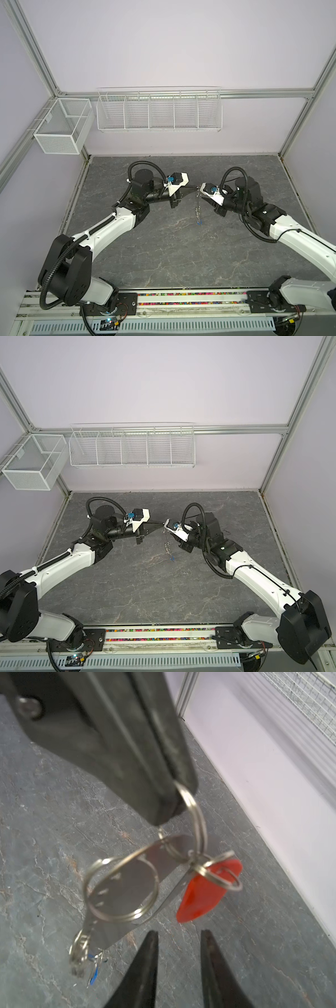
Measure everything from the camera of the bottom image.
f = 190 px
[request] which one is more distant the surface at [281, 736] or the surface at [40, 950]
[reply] the surface at [281, 736]
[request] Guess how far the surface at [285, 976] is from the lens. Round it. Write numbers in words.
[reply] thirteen inches
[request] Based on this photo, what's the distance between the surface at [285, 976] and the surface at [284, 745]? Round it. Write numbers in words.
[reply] nineteen inches
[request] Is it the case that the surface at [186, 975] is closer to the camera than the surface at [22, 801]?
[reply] yes
